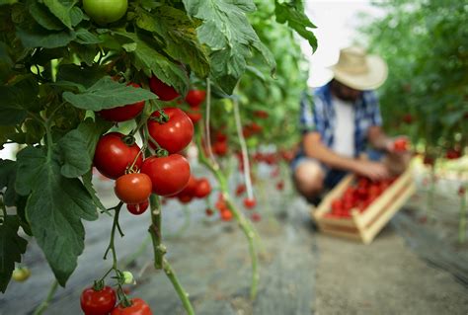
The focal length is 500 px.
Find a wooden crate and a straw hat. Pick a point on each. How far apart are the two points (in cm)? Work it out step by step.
Wooden crate: pixel (369, 215), depth ≈ 246.0 cm
Straw hat: pixel (359, 69), depth ≈ 287.4 cm
Offset across the image ≈ 79.1 cm
Depth offset = 287.4 − 246.0 = 41.4 cm
Distance = √(offset across the image² + depth offset²) = √(79.1² + 41.4²) = 89.3 cm
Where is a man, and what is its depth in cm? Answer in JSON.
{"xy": [343, 126], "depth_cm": 300.4}
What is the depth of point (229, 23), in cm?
119.1
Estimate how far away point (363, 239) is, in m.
2.409
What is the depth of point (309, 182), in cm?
286.1
